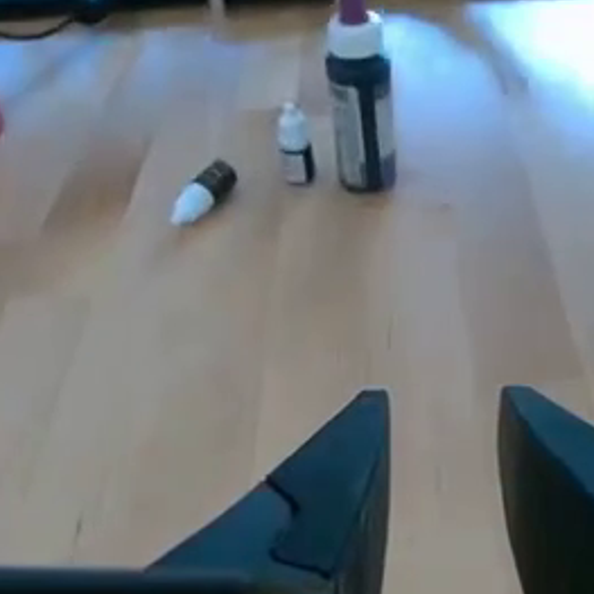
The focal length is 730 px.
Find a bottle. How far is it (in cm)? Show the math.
Location: (360, 73)
Edges: (331, 83), (390, 79)
Size in the image = sqrt((390 - 331)**2 + (83 - 79)**2) = 59 px
Actual size ~ 3.1 cm
Depth = focal length * actual size / size in the image = 730 * 3.1 / 59 = 38.4 cm
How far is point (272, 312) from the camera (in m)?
0.358
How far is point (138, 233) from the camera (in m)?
0.411
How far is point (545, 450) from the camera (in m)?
0.081
